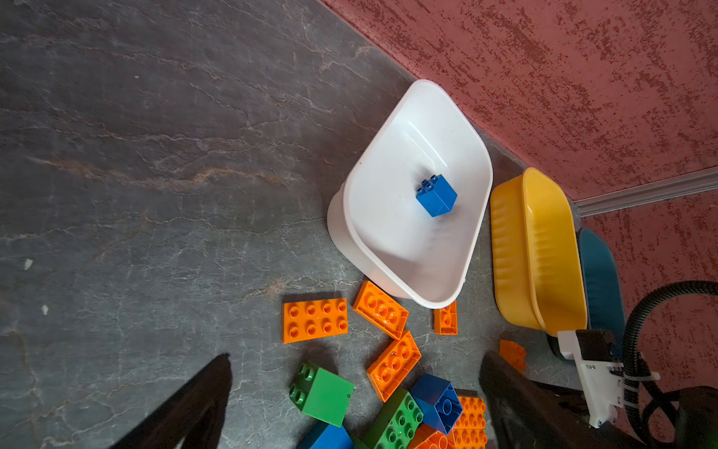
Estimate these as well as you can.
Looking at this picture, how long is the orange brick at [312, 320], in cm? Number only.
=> 6.3
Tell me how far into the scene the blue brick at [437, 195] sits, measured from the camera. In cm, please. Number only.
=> 32.8
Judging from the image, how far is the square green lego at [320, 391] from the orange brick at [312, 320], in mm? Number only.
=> 54
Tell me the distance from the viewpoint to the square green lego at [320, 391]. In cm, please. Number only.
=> 20.6
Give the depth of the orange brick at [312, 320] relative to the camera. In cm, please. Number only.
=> 23.6
